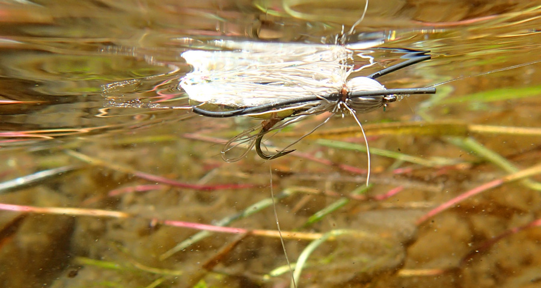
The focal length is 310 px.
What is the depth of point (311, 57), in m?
0.060
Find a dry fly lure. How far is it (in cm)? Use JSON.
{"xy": [287, 83], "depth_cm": 5.4}
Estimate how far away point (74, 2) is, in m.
0.043
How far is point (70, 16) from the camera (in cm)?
4.6
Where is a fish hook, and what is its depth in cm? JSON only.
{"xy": [259, 138], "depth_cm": 5.7}
